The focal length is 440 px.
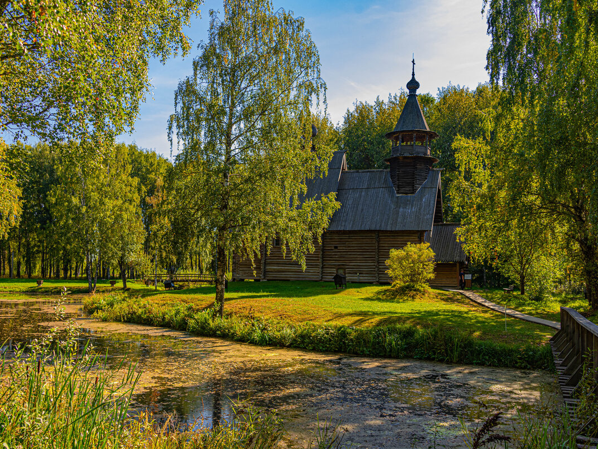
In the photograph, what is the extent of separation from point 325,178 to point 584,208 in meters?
19.1

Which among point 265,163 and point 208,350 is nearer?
point 208,350

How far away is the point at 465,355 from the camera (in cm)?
1163

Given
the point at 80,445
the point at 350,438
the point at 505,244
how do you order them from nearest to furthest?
the point at 80,445 < the point at 350,438 < the point at 505,244

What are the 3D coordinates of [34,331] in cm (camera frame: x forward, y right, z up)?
(1421, -855, -345)

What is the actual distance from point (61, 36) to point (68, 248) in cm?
2774

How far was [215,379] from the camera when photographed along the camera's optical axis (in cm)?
950

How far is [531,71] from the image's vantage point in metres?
15.0

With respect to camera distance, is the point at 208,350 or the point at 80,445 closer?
the point at 80,445

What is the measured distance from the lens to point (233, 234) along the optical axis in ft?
51.7

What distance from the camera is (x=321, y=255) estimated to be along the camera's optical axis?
3027 cm

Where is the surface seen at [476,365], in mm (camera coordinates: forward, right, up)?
(11248, 4488, -3551)

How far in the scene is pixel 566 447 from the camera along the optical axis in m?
4.23

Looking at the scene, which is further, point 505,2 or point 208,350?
point 505,2

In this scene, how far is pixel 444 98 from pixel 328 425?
49.0 meters

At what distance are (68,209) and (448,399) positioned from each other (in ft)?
100

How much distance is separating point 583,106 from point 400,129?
65.2 feet

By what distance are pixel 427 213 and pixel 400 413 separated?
22372 millimetres

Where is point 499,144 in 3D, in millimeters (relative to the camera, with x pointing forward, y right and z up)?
(17153, 7725, 3082)

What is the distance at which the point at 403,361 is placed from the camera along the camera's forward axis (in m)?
11.7

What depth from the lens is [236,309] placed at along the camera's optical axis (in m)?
17.1

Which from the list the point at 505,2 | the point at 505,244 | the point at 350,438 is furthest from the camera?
the point at 505,244

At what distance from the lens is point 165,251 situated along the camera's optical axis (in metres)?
16.8
